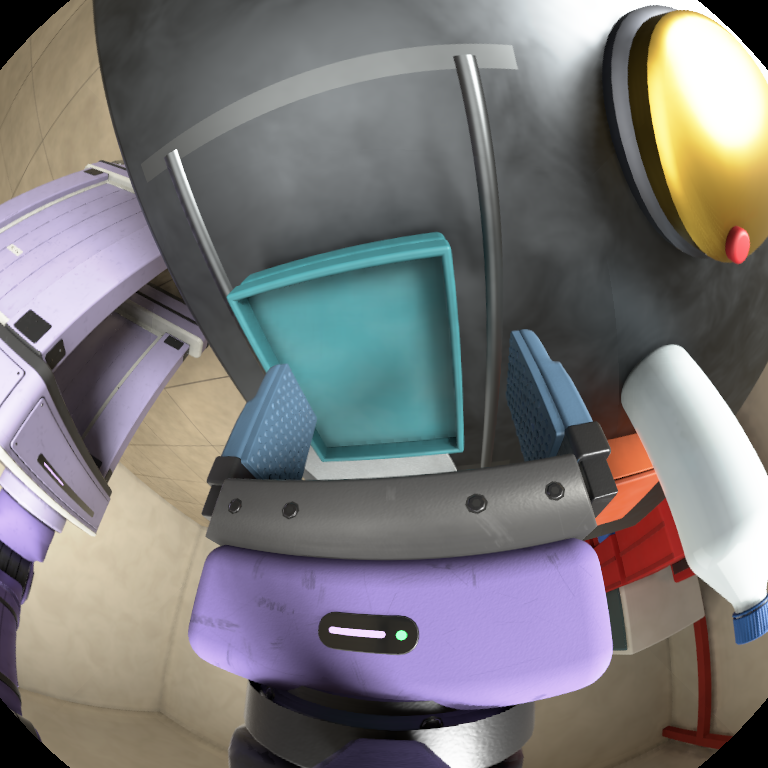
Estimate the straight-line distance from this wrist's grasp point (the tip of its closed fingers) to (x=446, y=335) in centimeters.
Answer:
5.5

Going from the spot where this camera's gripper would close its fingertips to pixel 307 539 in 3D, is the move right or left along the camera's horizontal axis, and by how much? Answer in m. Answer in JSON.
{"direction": "left", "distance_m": 0.025}

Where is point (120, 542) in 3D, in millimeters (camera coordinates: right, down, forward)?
(-2918, 1755, 2053)

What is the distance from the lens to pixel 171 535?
2832 millimetres

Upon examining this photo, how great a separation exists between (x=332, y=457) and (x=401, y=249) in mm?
177

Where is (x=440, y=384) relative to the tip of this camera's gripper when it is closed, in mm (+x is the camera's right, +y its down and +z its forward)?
(30, 2, 66)

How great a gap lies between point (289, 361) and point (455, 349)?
0.11 m

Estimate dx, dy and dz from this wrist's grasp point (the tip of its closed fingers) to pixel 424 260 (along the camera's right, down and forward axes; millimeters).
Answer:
(13, -60, 9)

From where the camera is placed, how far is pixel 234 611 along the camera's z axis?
1.83 inches

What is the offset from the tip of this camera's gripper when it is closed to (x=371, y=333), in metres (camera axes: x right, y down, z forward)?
(-0.015, -0.028, 0.042)

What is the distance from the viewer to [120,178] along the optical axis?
1.657 ft

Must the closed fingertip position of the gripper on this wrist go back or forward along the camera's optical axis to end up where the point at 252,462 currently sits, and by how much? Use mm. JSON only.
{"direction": "back", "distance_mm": 39}

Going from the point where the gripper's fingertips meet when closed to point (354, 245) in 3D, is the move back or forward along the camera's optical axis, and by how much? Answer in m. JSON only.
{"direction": "forward", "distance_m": 0.033}

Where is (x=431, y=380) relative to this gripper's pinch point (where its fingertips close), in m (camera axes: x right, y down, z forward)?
(0.023, -0.001, 0.064)

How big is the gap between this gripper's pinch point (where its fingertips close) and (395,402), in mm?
81

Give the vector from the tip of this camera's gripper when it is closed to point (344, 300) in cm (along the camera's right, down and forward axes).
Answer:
(-2.9, -4.4, 2.7)

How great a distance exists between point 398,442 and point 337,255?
0.15m

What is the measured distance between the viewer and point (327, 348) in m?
0.18

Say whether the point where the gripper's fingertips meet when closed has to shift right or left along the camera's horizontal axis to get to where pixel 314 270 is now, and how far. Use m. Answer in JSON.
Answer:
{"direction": "left", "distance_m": 0.041}

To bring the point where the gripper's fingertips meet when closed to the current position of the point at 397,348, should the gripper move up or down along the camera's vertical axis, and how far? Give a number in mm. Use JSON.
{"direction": "up", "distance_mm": 20}
